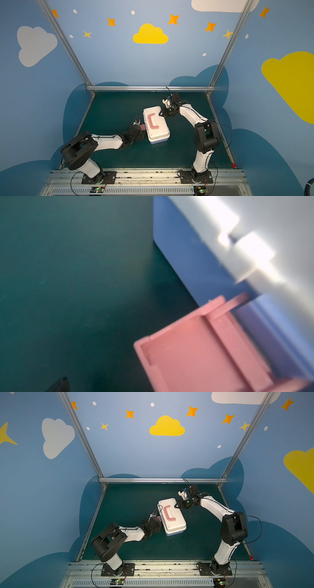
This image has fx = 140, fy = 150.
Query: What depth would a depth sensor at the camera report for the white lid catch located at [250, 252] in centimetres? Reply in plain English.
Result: I'd estimate 5.9 centimeters.
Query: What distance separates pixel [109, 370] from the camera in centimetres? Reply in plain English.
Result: Pixel [109, 370] sits about 11.0 centimeters away.
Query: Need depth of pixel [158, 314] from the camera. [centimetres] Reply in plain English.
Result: About 12.8 centimeters.
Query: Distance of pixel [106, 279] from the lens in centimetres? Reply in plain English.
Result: Estimated at 13.8 centimeters.
